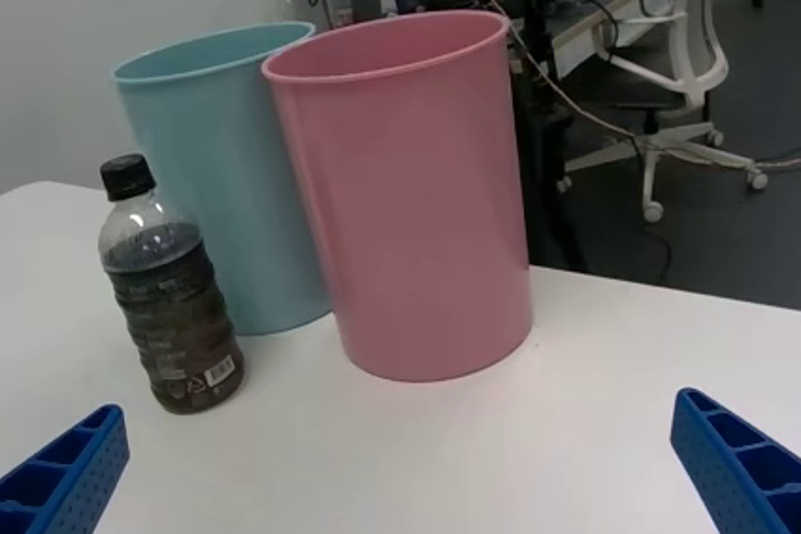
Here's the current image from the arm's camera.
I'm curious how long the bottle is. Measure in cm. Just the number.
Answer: 18.6
